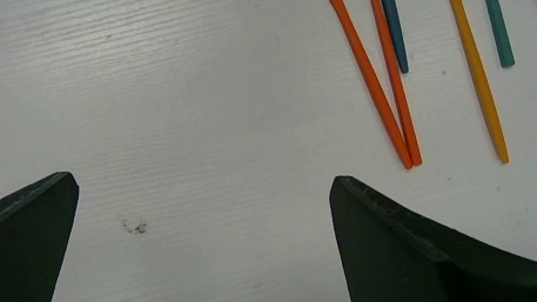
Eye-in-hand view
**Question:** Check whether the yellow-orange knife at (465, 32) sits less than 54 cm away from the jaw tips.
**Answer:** yep

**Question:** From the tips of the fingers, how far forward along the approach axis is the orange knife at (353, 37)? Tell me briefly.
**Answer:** 16.3 cm ahead.

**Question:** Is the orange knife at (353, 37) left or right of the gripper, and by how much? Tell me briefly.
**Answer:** About 9.4 cm right, I think.

